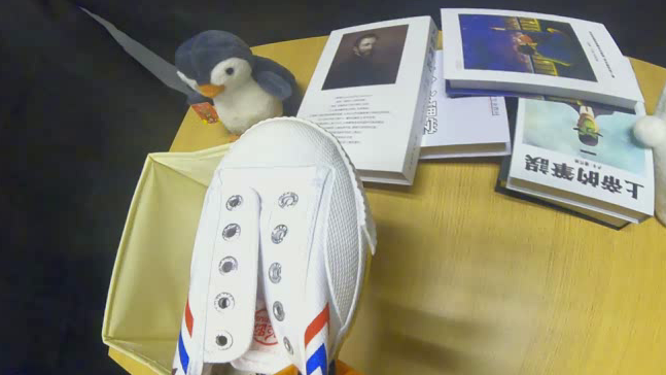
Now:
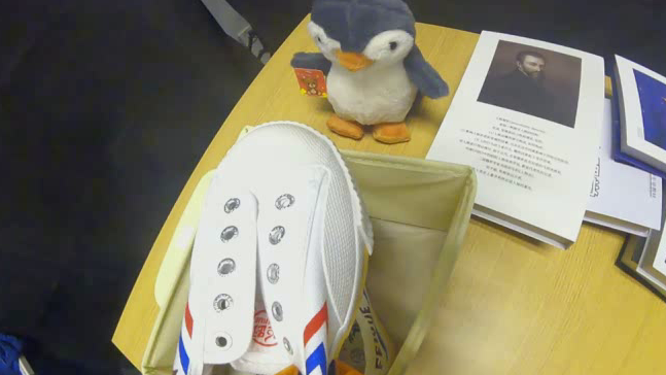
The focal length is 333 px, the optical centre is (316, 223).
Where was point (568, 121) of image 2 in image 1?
[391, 79]
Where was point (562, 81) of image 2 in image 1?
[389, 49]
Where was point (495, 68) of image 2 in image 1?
[337, 58]
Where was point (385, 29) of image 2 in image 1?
[219, 61]
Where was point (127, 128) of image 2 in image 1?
[96, 179]
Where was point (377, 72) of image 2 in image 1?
[232, 93]
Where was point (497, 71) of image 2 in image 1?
[339, 60]
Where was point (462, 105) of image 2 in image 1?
[310, 97]
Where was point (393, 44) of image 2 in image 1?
[229, 70]
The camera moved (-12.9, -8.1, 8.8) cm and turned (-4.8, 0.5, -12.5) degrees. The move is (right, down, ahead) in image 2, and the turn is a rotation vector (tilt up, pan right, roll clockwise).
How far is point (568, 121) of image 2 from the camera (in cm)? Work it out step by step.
Same point in image 1: (391, 79)
Lens distortion: too large to triangulate
Depth: about 25.1 cm
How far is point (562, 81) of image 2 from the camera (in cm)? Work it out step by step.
Same point in image 1: (389, 49)
Lens distortion: too large to triangulate
Depth: about 26.2 cm
